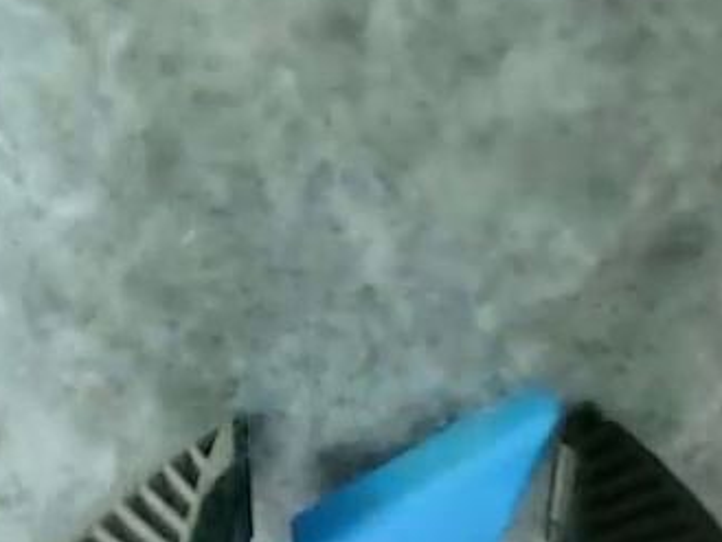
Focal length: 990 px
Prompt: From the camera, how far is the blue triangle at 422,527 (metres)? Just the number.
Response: 0.114

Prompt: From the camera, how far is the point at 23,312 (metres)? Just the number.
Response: 0.108

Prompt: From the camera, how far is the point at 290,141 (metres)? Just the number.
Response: 0.102

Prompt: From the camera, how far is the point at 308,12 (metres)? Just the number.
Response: 0.097

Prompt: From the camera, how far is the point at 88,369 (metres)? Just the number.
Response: 0.111

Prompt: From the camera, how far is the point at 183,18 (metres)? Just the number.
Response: 0.096

